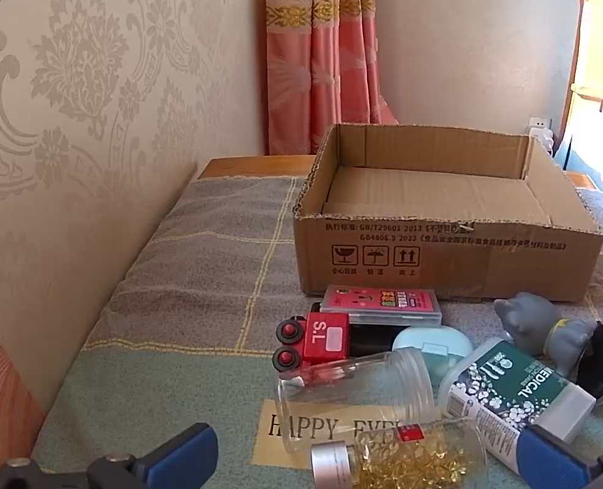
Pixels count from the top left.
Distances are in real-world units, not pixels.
spatial distance the point at (x=260, y=88) to the point at (x=217, y=125) - 31.6 cm
the point at (x=11, y=149) distance from lens - 28.1 cm
lens-to-point at (x=257, y=241) distance - 46.4 cm
camera distance the point at (x=217, y=125) minus the point at (x=79, y=322) - 38.2 cm
estimated depth of the point at (x=191, y=285) - 40.7 cm
closer: the point at (x=341, y=259) or the point at (x=260, y=88) - the point at (x=341, y=259)
